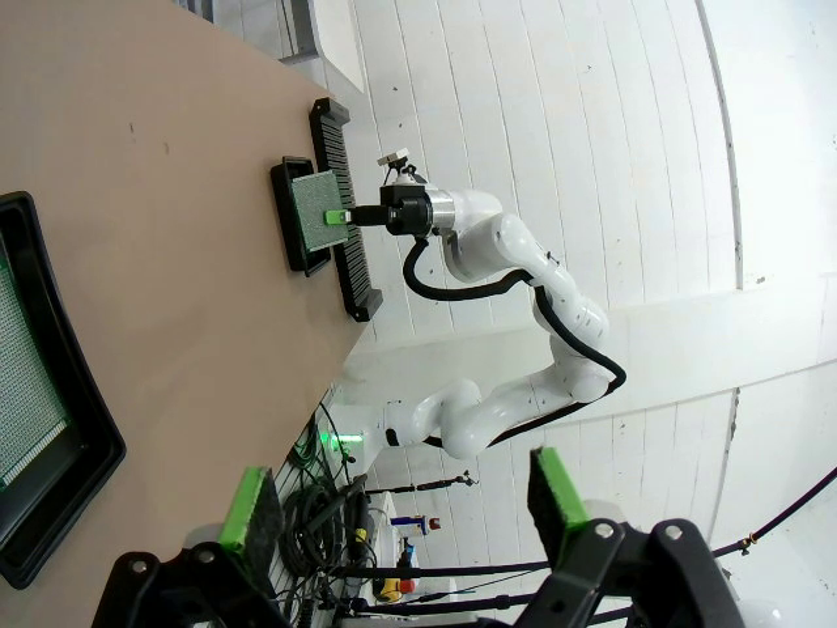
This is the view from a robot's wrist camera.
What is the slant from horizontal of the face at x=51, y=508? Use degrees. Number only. 72
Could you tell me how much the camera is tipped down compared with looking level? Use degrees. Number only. 8
